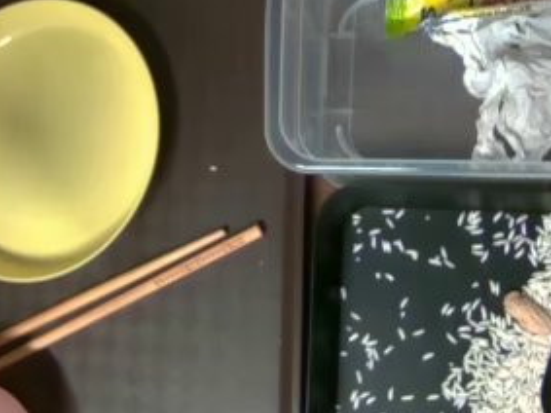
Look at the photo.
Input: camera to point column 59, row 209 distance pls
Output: Roughly 15.9 in
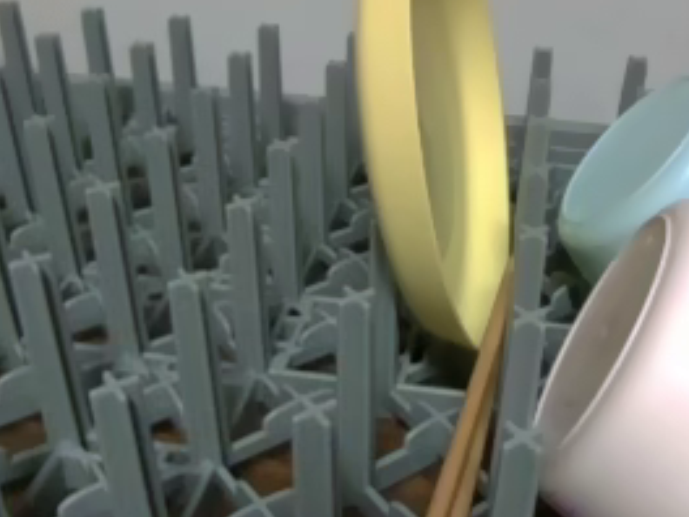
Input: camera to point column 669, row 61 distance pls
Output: Roughly 21.6 in
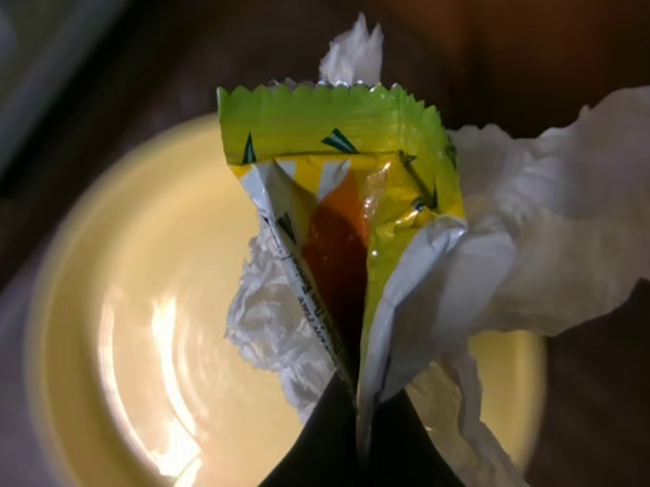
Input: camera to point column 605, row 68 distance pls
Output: Roughly 6.2 in
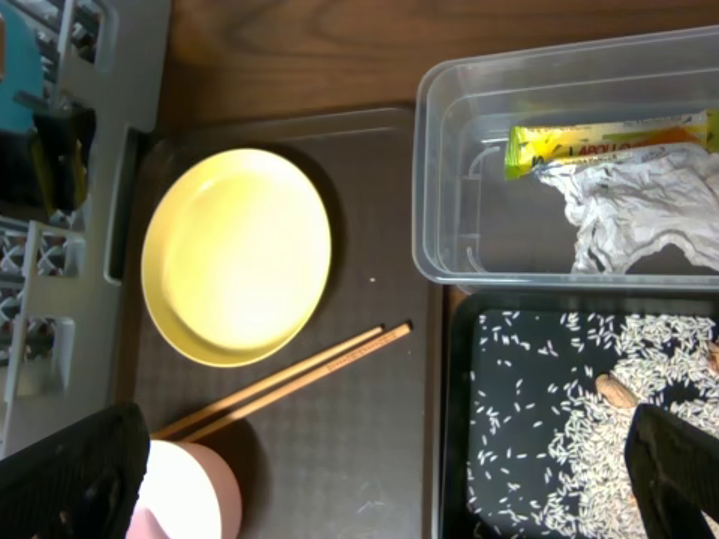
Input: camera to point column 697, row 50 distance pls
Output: Roughly 10.7 in
